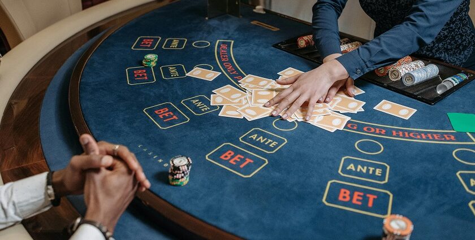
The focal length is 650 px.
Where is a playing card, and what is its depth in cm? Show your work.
Location: (395, 109)
Endpoints: (376, 105), (413, 113)
Size in the image = √((413 − 376)² + (113 − 105)²) = 38 px
Real size ≈ 8.3 cm
Depth = focal length × real size ÷ size in the image = 650 × 8.3 ÷ 38 = 142.0 cm
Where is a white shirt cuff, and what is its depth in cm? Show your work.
Location: (31, 195)
Endpoints: (25, 218), (37, 174)
Size in the image = √((37 − 25)² + (218 − 174)²) = 46 px
Real size ≈ 8.1 cm
Depth = focal length × real size ÷ size in the image = 650 × 8.1 ÷ 46 = 114.5 cm
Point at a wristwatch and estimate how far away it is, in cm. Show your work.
Location: (51, 191)
Endpoints: (48, 173), (55, 206)
Size in the image = √((55 − 48)² + (206 − 173)²) = 34 px
Real size ≈ 6.2 cm
Depth = focal length × real size ÷ size in the image = 650 × 6.2 ÷ 34 = 118.5 cm
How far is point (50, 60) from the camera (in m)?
1.73
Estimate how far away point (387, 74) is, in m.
1.57
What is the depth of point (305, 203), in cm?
115.7
